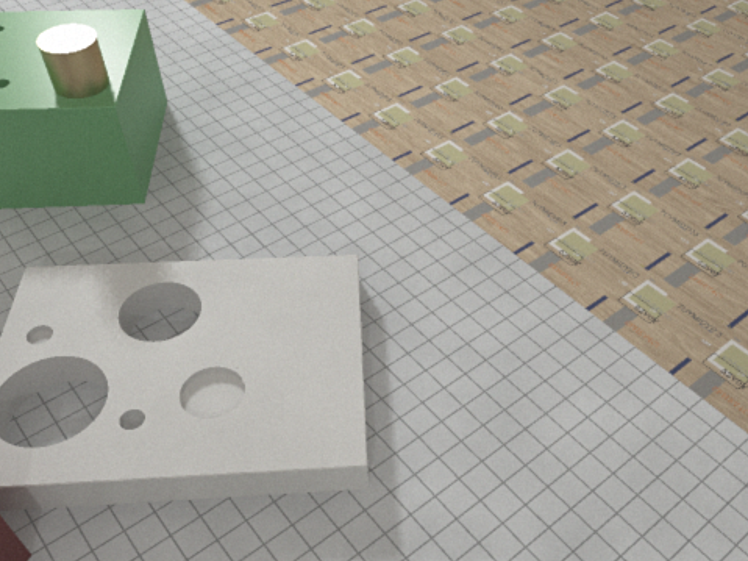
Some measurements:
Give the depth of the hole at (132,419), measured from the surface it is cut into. 0.5 cm
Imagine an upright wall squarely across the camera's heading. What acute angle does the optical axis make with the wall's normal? 45 degrees
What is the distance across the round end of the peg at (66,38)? 2.8 cm
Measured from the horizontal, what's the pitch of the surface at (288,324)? 0 degrees
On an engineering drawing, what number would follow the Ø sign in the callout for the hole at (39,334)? 1.1 cm
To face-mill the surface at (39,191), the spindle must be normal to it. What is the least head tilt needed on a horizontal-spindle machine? 0 degrees
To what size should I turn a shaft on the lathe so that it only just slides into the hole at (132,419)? 1.0 cm
